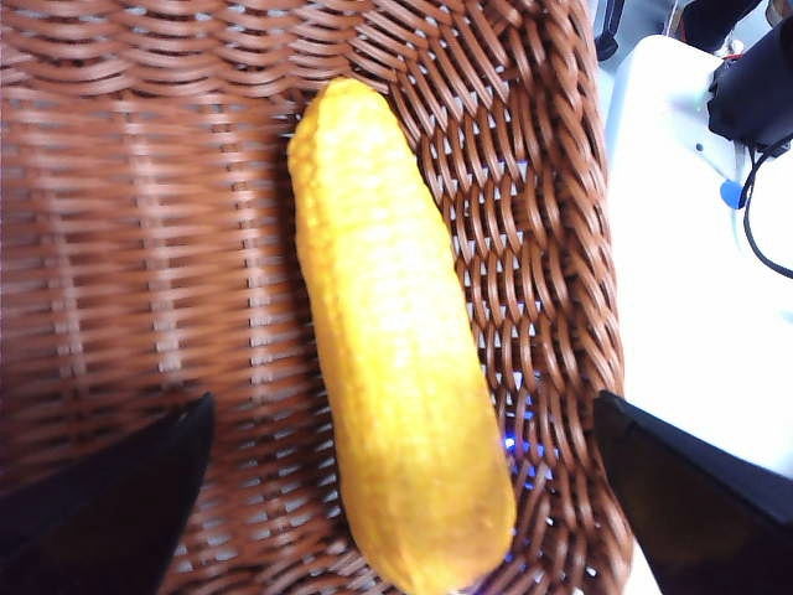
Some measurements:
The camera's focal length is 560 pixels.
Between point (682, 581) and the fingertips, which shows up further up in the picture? In the picture, the fingertips appear further up.
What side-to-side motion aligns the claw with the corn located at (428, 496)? Estimate: 5mm to the right.
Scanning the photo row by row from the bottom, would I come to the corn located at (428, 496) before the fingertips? Yes.
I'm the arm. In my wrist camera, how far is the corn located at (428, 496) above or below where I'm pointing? You need 21mm down.
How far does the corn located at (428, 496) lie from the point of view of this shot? About 136mm from the camera.
